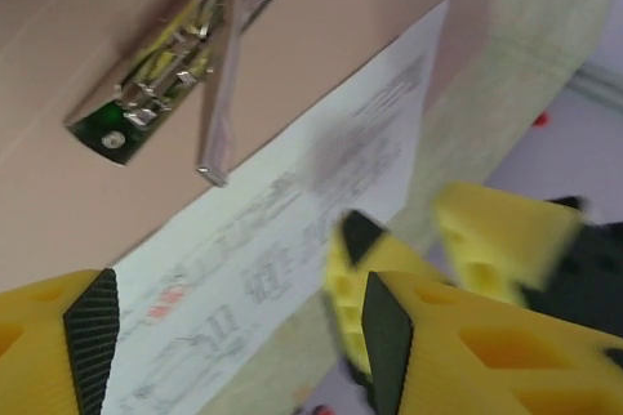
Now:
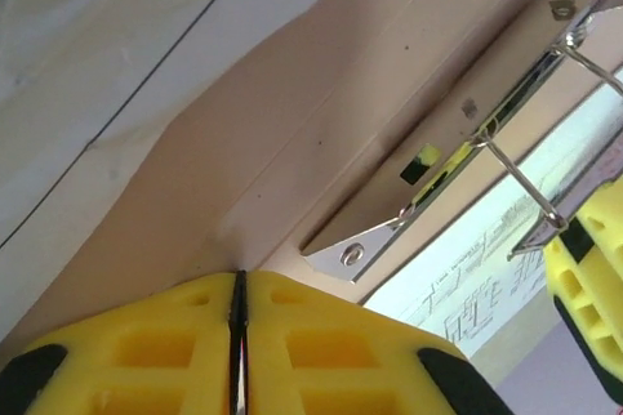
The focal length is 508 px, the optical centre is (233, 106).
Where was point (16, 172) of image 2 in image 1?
out of view
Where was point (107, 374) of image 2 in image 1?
on the gripper
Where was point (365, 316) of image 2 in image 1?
on the gripper
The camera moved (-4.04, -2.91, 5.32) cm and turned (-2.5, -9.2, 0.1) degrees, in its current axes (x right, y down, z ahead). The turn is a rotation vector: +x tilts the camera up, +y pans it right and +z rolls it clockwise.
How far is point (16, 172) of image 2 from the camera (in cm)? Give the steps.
Match in image 1: out of view, so can't triangulate
Depth ≈ 5.4 cm
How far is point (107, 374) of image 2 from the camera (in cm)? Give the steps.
Match in image 1: it moves with the camera, so can't triangulate
Depth ≈ 5.9 cm
